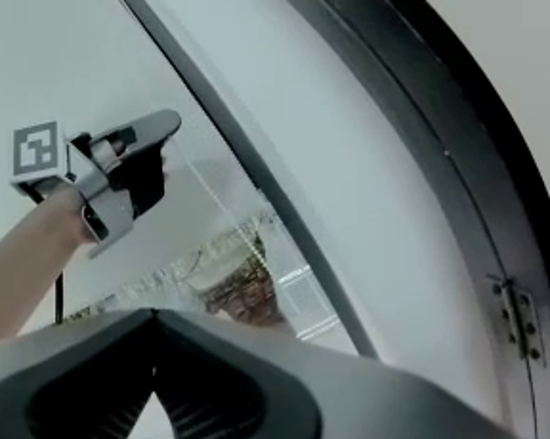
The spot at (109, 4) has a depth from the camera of 35.9 cm.
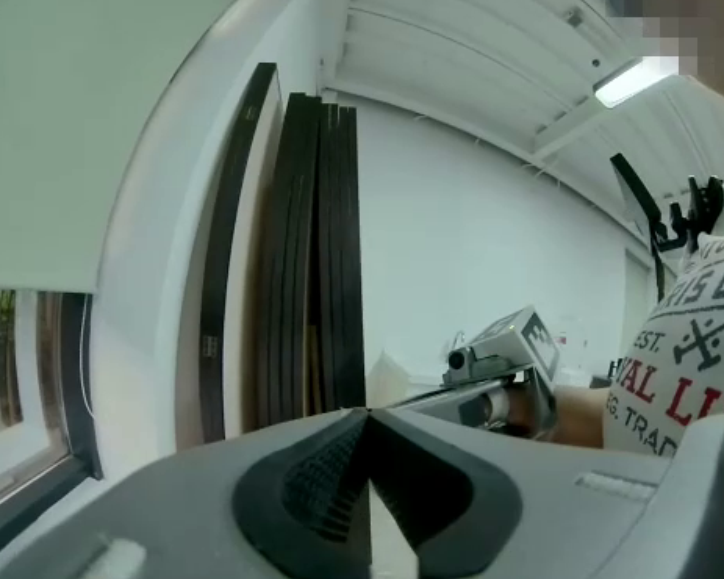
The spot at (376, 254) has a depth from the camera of 159.9 cm.
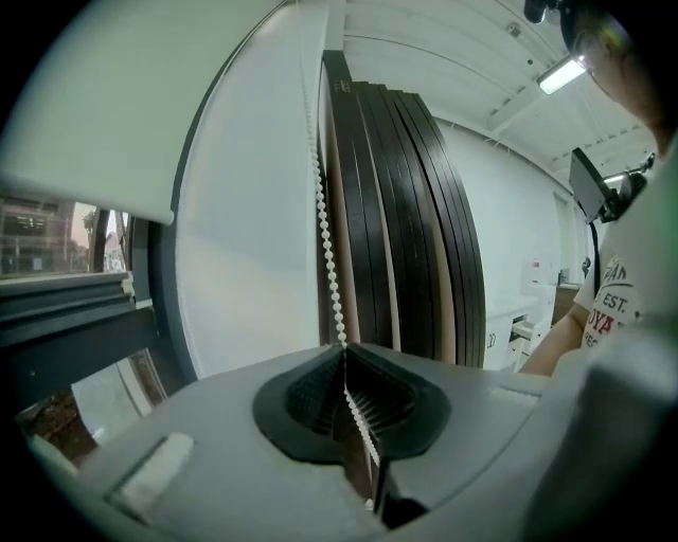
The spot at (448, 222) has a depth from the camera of 38.0 cm.
